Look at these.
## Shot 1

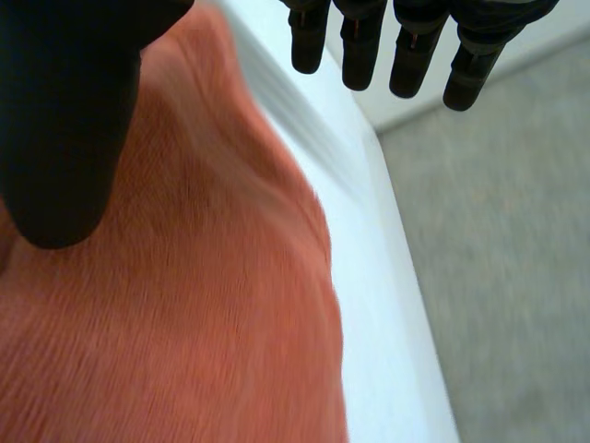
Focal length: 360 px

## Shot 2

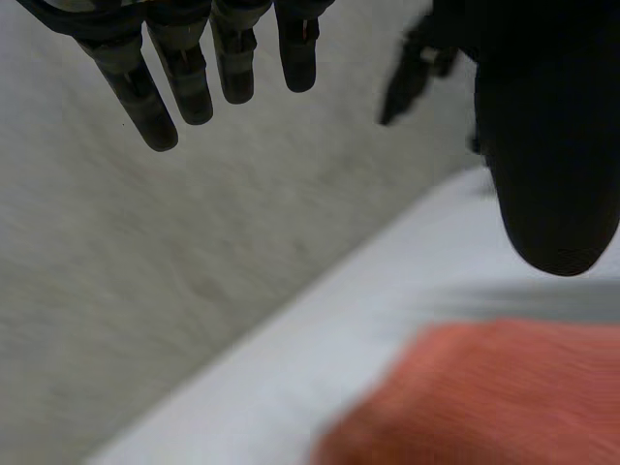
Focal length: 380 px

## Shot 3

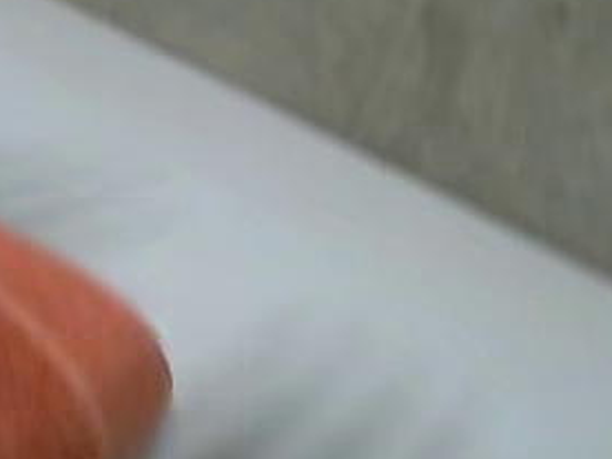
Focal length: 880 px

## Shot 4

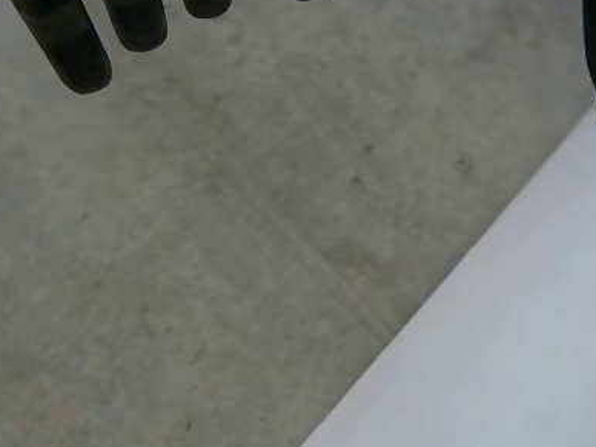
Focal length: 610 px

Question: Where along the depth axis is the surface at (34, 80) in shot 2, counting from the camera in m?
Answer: Around 0.543 m.

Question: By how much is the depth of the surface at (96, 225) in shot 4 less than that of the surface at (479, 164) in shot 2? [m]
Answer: 0.330 m.

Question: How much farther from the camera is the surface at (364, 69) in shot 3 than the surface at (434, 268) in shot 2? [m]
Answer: 0.137 m.

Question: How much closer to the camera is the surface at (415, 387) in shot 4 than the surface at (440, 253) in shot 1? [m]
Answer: 0.132 m.

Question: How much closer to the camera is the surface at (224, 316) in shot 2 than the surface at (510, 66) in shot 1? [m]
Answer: 0.112 m.

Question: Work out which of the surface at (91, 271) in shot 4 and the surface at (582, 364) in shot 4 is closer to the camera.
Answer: The surface at (582, 364) in shot 4.

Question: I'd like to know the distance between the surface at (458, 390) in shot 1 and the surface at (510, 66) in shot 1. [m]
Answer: Around 0.631 m.

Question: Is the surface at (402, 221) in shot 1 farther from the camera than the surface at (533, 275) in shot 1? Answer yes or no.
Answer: Yes.

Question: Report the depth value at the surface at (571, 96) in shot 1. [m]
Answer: Around 0.652 m.

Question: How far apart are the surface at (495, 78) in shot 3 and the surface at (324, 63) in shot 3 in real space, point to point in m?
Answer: Around 0.131 m.

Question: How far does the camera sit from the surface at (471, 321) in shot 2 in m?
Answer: Around 0.368 m.

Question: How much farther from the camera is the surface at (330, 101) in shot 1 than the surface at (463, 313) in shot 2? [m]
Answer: 0.185 m.

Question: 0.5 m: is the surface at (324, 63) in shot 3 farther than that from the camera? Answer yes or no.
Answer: Yes.

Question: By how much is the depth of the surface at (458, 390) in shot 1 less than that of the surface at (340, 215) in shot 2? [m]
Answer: 0.190 m.

